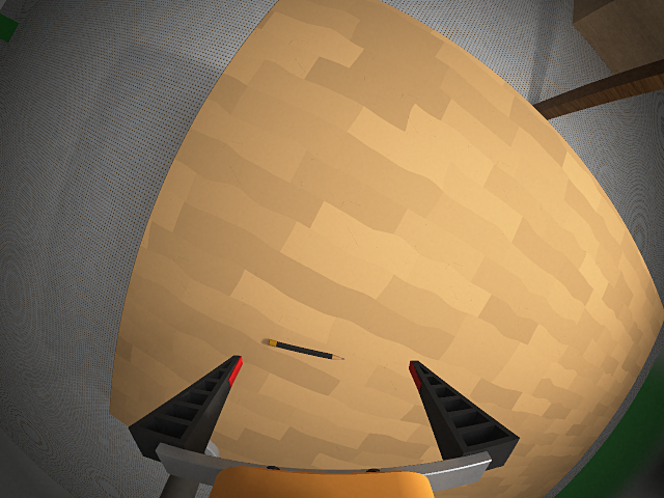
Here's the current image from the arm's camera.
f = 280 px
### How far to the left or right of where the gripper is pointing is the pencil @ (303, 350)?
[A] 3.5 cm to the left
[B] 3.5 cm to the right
[A]

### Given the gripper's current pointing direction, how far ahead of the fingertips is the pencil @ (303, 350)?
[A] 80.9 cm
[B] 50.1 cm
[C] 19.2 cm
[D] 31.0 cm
[C]

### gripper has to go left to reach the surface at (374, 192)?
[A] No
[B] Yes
[A]

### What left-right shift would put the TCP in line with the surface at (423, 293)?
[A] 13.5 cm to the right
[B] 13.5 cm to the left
[A]

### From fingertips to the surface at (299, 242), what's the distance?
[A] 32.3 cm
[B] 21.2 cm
[B]

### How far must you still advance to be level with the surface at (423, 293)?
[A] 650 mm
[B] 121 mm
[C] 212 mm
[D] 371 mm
[C]

